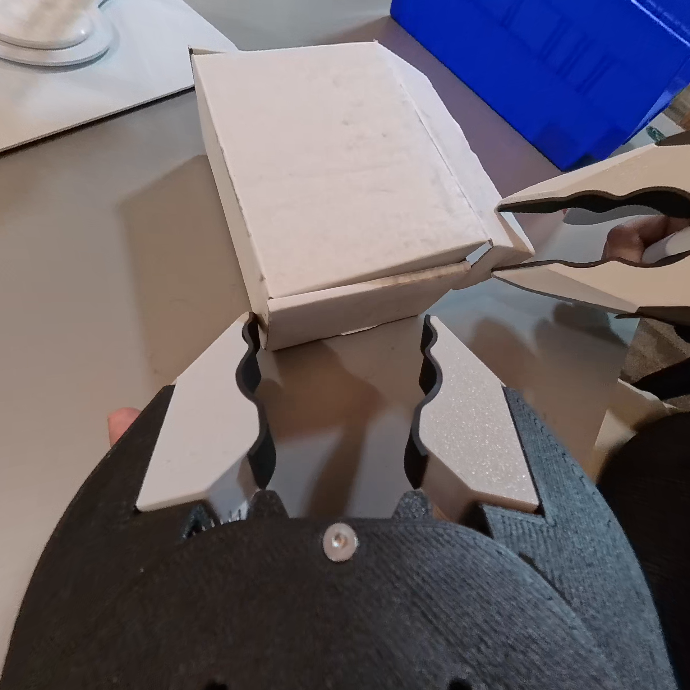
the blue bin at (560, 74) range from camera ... 25 cm
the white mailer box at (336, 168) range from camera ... 13 cm
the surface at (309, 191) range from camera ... 13 cm
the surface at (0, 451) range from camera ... 12 cm
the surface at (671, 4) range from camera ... 30 cm
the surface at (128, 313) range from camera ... 15 cm
